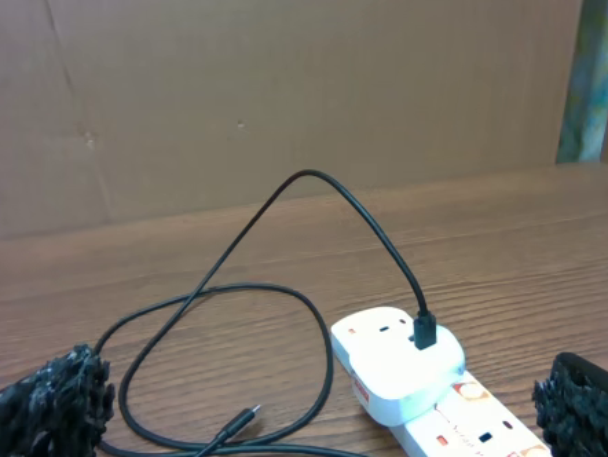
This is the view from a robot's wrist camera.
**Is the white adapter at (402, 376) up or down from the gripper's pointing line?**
down

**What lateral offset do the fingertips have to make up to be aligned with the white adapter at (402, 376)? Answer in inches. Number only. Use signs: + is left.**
-1.6

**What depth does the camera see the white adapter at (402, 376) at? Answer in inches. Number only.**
10.4

